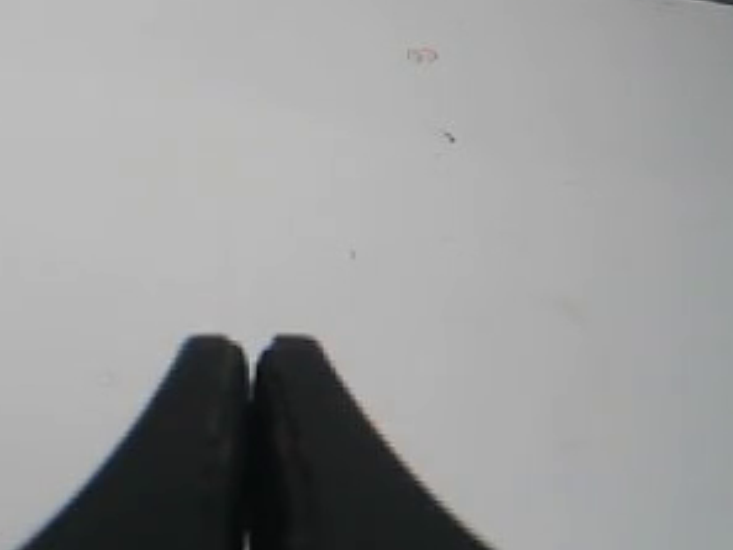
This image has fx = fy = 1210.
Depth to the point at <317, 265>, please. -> 440 mm
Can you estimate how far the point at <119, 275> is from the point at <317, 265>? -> 73 mm
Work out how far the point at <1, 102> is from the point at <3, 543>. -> 215 mm
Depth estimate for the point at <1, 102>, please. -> 475 mm
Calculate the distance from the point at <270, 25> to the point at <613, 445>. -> 272 mm
